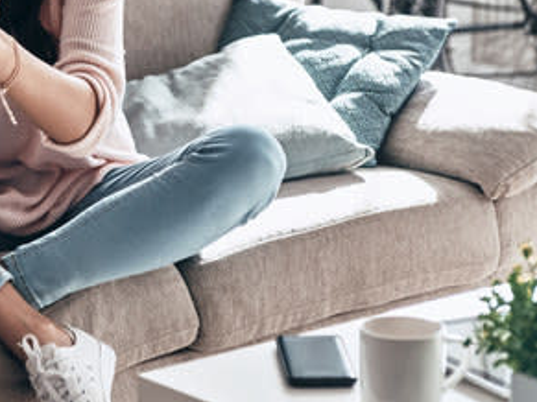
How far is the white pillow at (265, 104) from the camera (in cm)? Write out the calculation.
Opposite edges: (127, 85), (371, 160)
Actual size: about 37.4 cm
Apparent size = sqrt((371 - 127)^2 + (160 - 85)^2) = 255 px
Focal length: about 1700 px
Depth = focal length * actual size / apparent size = 1700 * 37.4 / 255 = 249.3 cm
